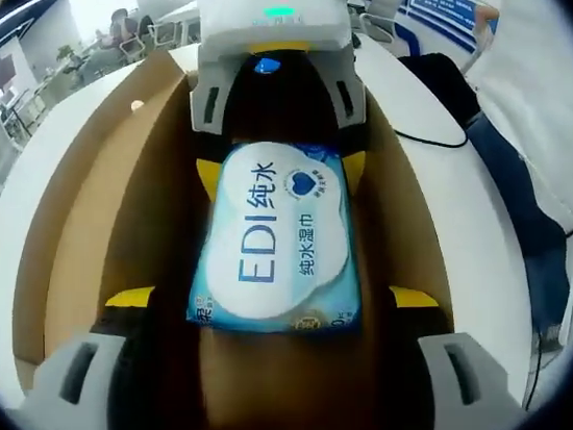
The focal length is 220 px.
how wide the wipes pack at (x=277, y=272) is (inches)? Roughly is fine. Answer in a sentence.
The real width of the wipes pack at (x=277, y=272) is roughly 3 in.

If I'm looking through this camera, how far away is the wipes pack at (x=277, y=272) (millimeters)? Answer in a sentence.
The distance from the camera to the wipes pack at (x=277, y=272) is 101 mm.

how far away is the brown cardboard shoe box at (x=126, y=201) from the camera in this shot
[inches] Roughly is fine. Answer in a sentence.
Measured from the camera, the brown cardboard shoe box at (x=126, y=201) is 4 in away.

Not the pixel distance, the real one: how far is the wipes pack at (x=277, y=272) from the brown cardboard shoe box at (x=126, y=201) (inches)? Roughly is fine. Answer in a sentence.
The 3D distance between the wipes pack at (x=277, y=272) and the brown cardboard shoe box at (x=126, y=201) comes to 3 in.

